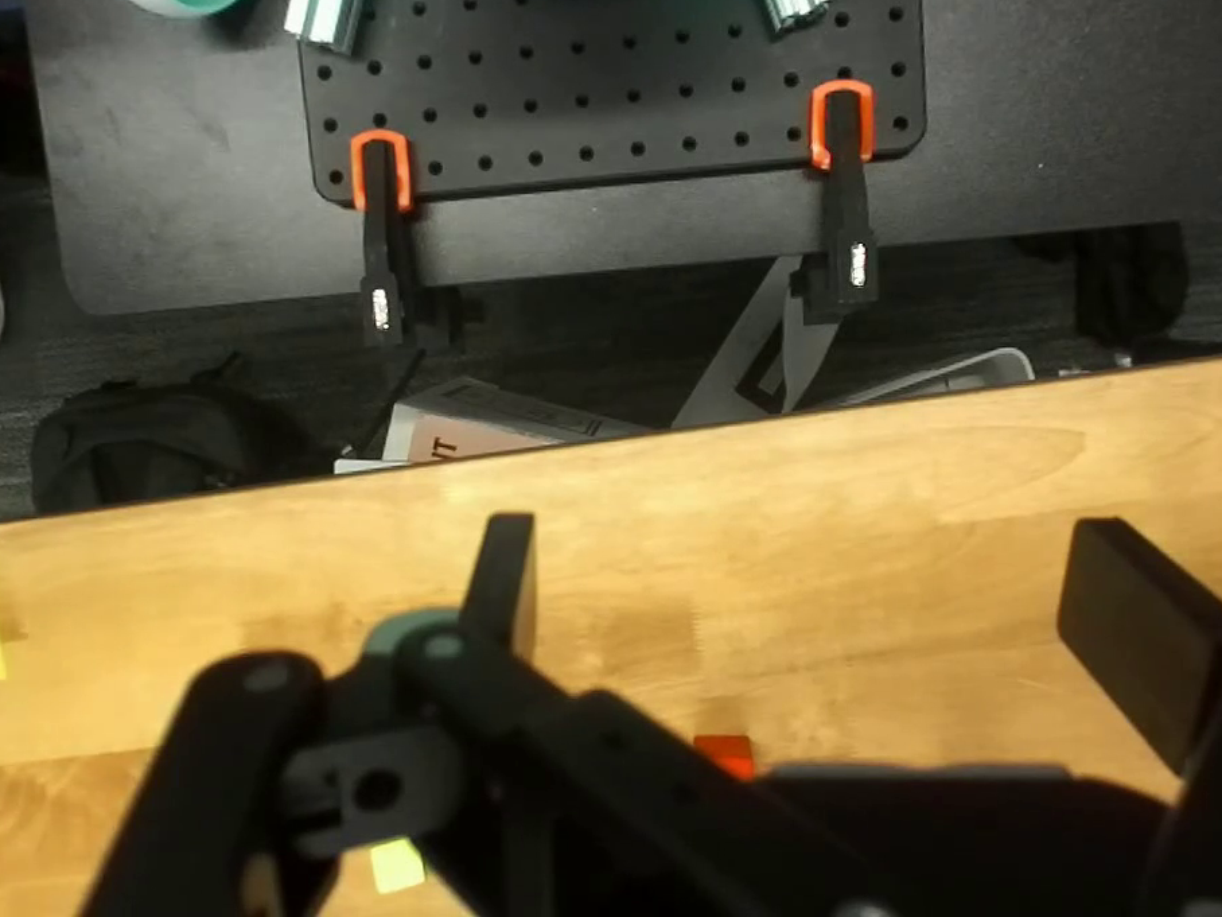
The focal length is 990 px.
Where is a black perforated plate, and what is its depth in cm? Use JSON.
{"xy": [552, 84], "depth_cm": 50.6}
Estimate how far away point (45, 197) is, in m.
1.369
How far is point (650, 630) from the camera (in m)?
0.569
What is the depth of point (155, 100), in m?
0.531
